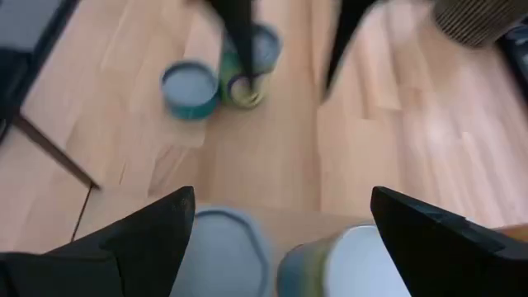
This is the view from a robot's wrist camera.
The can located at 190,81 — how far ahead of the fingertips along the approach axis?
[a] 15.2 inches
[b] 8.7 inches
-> [b] 8.7 inches
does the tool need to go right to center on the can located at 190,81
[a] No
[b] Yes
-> [a] No
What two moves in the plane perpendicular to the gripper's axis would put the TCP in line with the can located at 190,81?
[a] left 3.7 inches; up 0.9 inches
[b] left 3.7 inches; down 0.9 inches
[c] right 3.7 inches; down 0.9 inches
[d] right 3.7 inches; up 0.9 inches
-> [a] left 3.7 inches; up 0.9 inches
